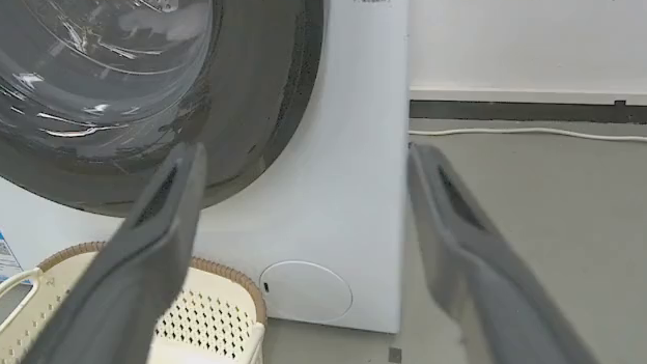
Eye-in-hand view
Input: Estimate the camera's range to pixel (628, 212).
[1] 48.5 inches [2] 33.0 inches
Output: 2
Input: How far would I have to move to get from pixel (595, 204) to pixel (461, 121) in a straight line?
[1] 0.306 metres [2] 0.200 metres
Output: 1
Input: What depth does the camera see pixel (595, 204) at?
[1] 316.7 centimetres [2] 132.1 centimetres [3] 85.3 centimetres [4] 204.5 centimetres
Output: 3
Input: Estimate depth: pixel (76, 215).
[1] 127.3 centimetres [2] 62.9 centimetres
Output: 2
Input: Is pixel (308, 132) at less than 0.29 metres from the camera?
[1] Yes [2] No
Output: 2
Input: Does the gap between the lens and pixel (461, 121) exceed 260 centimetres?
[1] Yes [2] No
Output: 2
